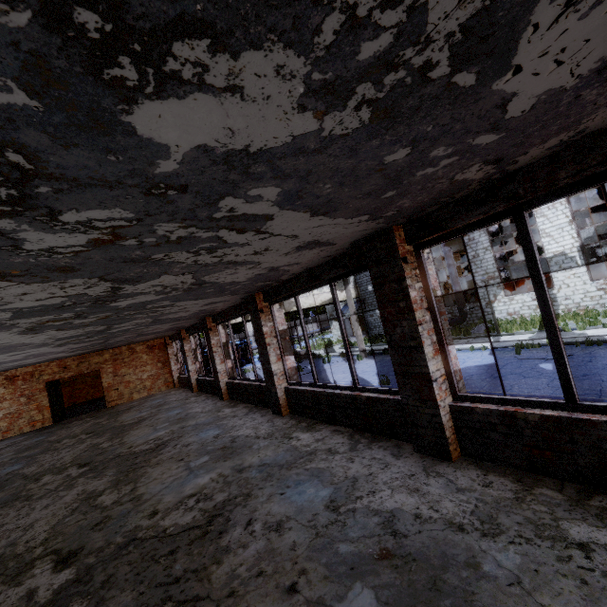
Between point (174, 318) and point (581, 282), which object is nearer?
point (174, 318)

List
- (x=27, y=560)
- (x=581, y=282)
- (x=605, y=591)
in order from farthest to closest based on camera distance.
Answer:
1. (x=581, y=282)
2. (x=27, y=560)
3. (x=605, y=591)

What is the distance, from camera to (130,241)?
252 cm

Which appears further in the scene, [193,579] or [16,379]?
[16,379]

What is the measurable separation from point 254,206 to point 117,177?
3.27ft

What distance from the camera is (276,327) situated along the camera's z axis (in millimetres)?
7840

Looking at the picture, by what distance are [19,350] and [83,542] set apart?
21.1 feet

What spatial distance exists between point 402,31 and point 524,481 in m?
4.15

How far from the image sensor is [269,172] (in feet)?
6.34

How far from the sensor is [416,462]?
13.6 feet

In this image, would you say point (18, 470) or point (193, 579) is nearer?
point (193, 579)

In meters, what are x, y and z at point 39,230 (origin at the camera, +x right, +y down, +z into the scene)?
(-1.73, -0.47, 1.99)

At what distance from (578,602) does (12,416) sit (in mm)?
21100

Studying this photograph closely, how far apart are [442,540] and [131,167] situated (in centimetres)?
377

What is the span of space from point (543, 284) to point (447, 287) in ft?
114

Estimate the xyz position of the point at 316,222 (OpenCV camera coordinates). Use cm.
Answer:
(13, -85, 318)

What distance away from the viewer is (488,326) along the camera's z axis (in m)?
19.3

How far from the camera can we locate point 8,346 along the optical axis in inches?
272

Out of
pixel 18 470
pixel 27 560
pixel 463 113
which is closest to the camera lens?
pixel 463 113

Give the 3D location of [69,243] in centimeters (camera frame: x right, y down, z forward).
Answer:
(-175, -45, 228)

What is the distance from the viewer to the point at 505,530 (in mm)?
2705

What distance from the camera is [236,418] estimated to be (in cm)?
846

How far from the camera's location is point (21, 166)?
4.48 feet
